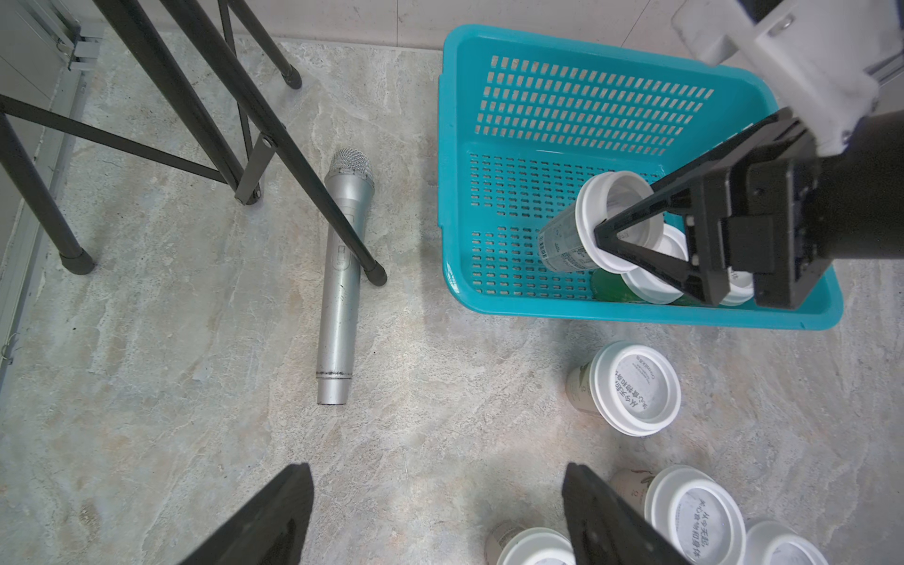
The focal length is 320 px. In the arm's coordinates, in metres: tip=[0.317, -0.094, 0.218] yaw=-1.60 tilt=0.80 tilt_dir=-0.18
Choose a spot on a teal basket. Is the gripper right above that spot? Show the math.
Teal basket: at (557, 110)
Where the gripper would land: (406, 428)
Gap right in the picture ≈ 0.155 m
Gap up in the picture ≈ 0.308 m
Picture right, in the arm's axes = (cos(yaw), sin(yaw)) = (cos(-1.60), sin(-1.60)) = (-0.029, -1.000)
Picture up, in the arm's axes = (-sin(yaw), cos(yaw)) = (1.000, -0.029)
Move = gap right · picture right + gap up · picture up = 0.155 · (-0.029, -1.000) + 0.308 · (1.000, -0.029) = (0.304, -0.164) m
Goal = tip + move = (0.317, -0.094) + (0.304, -0.164) = (0.621, -0.258) m
Length of the move = √(0.304² + (-0.164)²) = 0.345 m
Lined up (within 0.02 m)? 0.345 ≥ 0.02, so no
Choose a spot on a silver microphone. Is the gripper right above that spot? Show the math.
Silver microphone: at (350, 181)
Where the gripper would land: (406, 428)
Gap right in the picture ≈ -0.062 m
Gap up in the picture ≈ 0.209 m
Picture right, in the arm's axes = (cos(yaw), sin(yaw)) = (cos(-1.60), sin(-1.60)) = (-0.029, -1.000)
Picture up, in the arm's axes = (-sin(yaw), cos(yaw)) = (1.000, -0.029)
Move = gap right · picture right + gap up · picture up = -0.062 · (-0.029, -1.000) + 0.209 · (1.000, -0.029) = (0.211, 0.056) m
Goal = tip + move = (0.317, -0.094) + (0.211, 0.056) = (0.528, -0.038) m
Length of the move = √(0.211² + 0.056²) = 0.218 m
Lined up (within 0.02 m)? 0.218 ≥ 0.02, so no
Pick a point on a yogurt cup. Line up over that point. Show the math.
Yogurt cup: at (626, 387)
Where the gripper would land: (406, 428)
Gap right in the picture ≈ 0.176 m
Gap up in the picture ≈ 0.030 m
Picture right, in the arm's axes = (cos(yaw), sin(yaw)) = (cos(-1.60), sin(-1.60)) = (-0.029, -1.000)
Picture up, in the arm's axes = (-sin(yaw), cos(yaw)) = (1.000, -0.029)
Move = gap right · picture right + gap up · picture up = 0.176 · (-0.029, -1.000) + 0.030 · (1.000, -0.029) = (0.025, -0.177) m
Goal = tip + move = (0.317, -0.094) + (0.025, -0.177) = (0.342, -0.271) m
Length of the move = √(0.025² + (-0.177)²) = 0.179 m
Lined up to begin with (within 0.02 m)? 0.179 ≥ 0.02, so no
